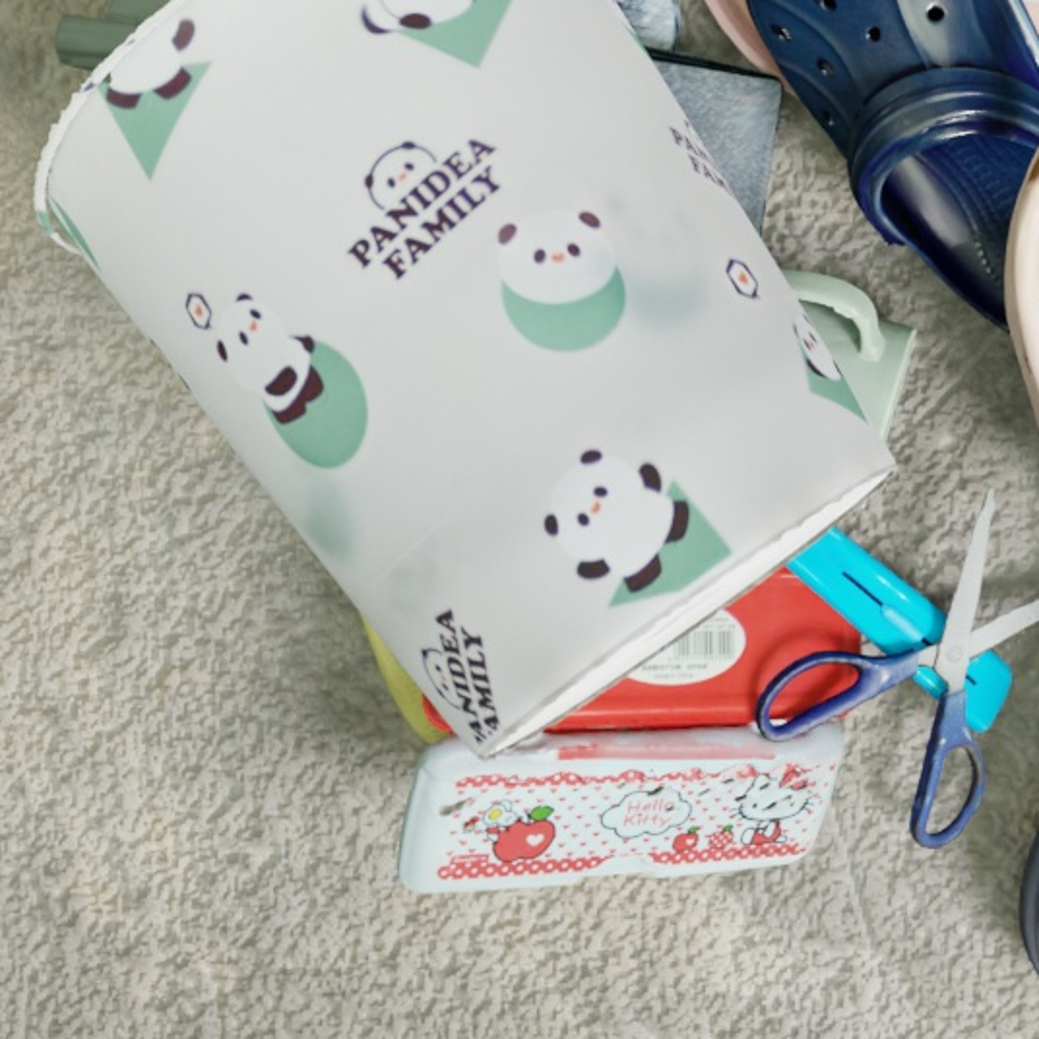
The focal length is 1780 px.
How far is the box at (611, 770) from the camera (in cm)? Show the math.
Endpoints: (397, 875), (862, 641)
Real size: about 22.7 cm
Size in the image = sqrt((862 - 397)^2 + (875 - 641)^2) = 521 px
Depth = focal length * real size / size in the image = 1780 * 22.7 / 521 = 77.6 cm
